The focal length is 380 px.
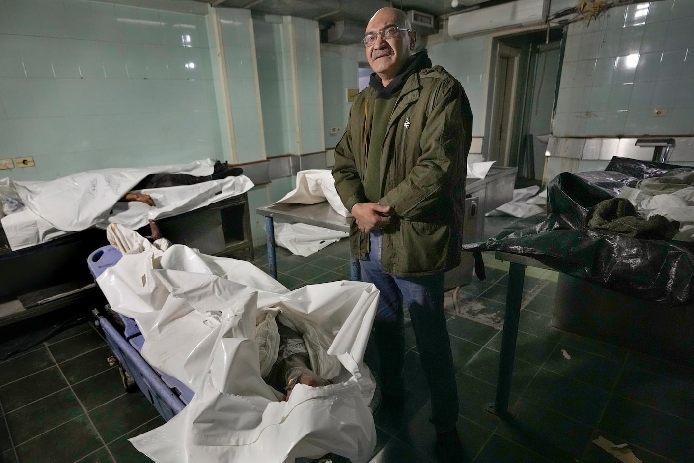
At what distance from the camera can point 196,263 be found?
5.24 ft

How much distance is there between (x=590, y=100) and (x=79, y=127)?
5185 millimetres

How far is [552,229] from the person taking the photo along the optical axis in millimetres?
1647

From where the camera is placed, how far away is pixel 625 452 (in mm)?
1610

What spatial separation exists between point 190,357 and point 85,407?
137 centimetres

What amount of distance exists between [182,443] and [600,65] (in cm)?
521

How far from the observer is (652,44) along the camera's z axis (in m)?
3.93

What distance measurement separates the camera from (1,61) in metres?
2.65

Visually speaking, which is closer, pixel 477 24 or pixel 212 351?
pixel 212 351

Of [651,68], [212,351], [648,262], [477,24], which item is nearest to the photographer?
[212,351]

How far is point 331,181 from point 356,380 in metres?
1.63

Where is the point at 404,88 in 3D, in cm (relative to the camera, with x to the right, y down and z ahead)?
(21, -53, 142)

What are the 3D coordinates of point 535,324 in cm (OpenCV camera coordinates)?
(127, 63, 259)

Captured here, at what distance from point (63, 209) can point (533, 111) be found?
682cm

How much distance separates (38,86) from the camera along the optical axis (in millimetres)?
2817

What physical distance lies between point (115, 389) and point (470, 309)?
2.33 m

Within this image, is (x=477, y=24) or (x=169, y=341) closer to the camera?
(x=169, y=341)

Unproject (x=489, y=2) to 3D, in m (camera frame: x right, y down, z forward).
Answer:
(1.74, -2.80, 4.71)

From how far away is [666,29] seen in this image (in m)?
3.83

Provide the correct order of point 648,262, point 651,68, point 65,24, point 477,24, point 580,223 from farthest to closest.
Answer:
point 477,24, point 651,68, point 65,24, point 580,223, point 648,262

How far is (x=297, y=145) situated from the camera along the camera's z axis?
452cm

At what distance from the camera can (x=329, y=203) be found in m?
2.64

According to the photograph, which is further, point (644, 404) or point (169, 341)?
point (644, 404)
